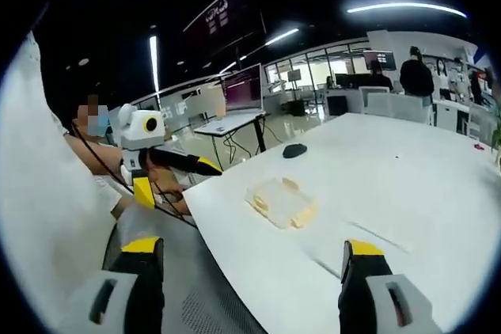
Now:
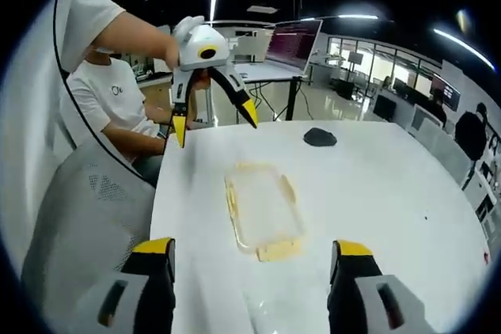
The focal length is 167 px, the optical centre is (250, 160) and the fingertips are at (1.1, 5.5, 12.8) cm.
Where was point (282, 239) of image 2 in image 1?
[302, 209]
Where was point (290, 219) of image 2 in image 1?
[300, 199]
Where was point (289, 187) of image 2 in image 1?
[290, 182]
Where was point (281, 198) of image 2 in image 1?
[288, 191]
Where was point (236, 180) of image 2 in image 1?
[256, 192]
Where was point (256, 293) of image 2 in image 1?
[306, 245]
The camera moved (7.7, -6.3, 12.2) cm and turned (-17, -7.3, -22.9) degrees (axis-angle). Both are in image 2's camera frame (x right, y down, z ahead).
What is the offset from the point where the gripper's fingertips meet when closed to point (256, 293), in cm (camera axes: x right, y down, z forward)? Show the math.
In image 1: (306, 245)
Lens distortion: too large to triangulate
Depth by eye ≈ 16.6 cm
Right of the camera ≈ 0.8 cm
Down from the camera ≈ 17.3 cm
Offset = (right, down, depth) - fingertips = (0.8, 17.3, 16.6) - (1.1, 5.5, 12.8) = (-0.3, 11.8, 3.8) cm
Would the fingertips close on that exact spot? no
